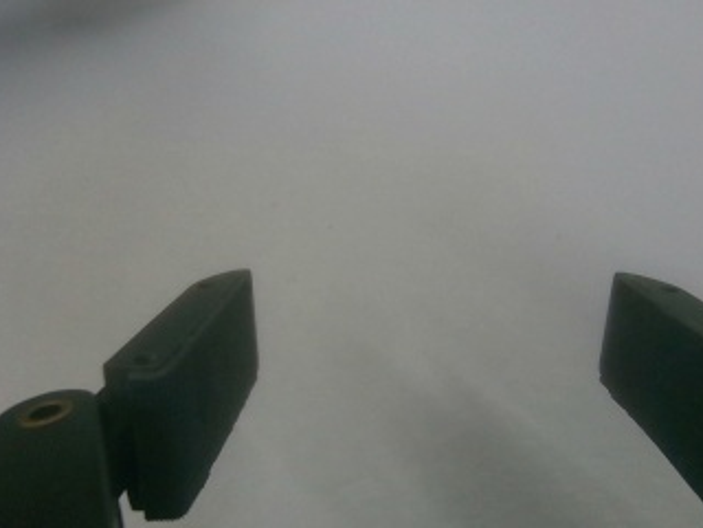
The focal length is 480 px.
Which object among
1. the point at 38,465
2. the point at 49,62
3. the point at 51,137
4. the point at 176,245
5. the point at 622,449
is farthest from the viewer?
the point at 49,62

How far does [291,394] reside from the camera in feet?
0.49

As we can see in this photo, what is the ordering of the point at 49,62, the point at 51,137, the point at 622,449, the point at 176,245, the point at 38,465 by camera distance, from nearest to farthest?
1. the point at 38,465
2. the point at 622,449
3. the point at 176,245
4. the point at 51,137
5. the point at 49,62

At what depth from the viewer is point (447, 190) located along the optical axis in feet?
0.63

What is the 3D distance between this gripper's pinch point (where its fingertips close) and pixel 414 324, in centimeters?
5.0

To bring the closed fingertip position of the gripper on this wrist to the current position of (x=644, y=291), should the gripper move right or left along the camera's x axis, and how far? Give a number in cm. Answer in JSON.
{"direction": "right", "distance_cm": 3.7}

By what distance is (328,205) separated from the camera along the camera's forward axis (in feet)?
0.64

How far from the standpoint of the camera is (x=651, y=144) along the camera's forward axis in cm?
19.6

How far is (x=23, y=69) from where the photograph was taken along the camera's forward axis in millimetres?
288

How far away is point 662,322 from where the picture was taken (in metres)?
0.08

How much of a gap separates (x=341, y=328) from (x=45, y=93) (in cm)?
22.5

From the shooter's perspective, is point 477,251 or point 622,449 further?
point 477,251

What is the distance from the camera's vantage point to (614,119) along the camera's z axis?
207 mm

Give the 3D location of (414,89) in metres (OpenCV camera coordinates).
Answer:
(0.031, -0.087, 0.235)

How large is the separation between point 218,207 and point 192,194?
0.051 ft

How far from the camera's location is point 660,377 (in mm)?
78

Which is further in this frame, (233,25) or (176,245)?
(233,25)

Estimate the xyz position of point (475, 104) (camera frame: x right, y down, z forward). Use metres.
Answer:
(0.059, -0.076, 0.223)

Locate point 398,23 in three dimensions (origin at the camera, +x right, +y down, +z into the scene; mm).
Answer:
(28, -138, 272)

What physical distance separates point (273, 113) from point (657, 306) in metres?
0.20

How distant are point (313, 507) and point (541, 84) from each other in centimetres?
20.9

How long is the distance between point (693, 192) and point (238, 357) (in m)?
0.18

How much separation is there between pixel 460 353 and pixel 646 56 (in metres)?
0.19

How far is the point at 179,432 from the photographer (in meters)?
0.07

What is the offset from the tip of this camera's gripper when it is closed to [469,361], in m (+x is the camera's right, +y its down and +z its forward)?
(0.020, 0.025, 0.038)

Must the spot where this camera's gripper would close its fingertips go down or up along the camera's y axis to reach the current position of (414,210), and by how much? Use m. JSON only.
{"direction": "up", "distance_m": 0.028}
